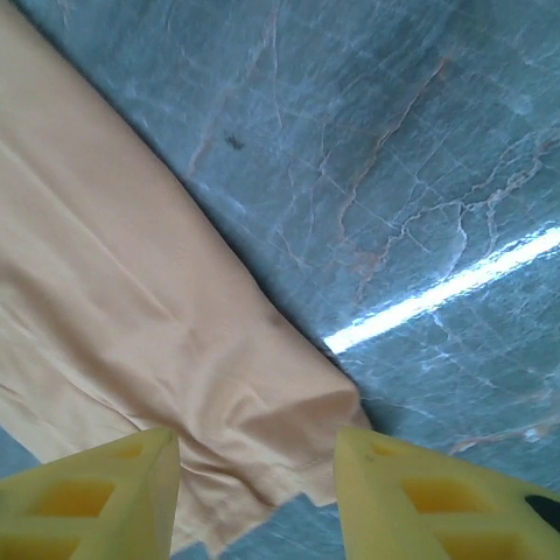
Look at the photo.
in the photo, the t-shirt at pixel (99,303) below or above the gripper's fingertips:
above
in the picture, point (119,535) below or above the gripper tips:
below
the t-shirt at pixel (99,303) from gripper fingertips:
14.0 cm
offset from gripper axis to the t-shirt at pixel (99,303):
7.2 cm left, then 3.2 cm down
